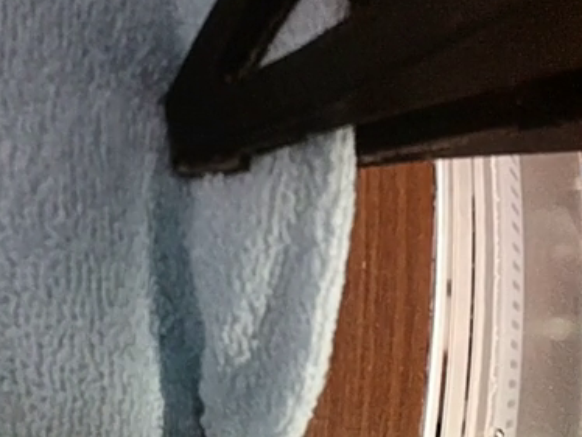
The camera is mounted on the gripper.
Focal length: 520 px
The estimated depth of point (408,206) from the camera is 18.4 centimetres.
Point (310,220) and point (288,90) sit about 2.0 centimetres from each other.
The distance from point (503,347) to point (262,235) is 21.9 centimetres.
Point (503,347) lies at roughly 25.4 centimetres from the camera.
From the lens, point (2,39) is about 6.5 centimetres away.
Point (391,140) appears at a camera distance of 8.5 centimetres.
The distance between the lens and point (310,220) is 8.0 centimetres.
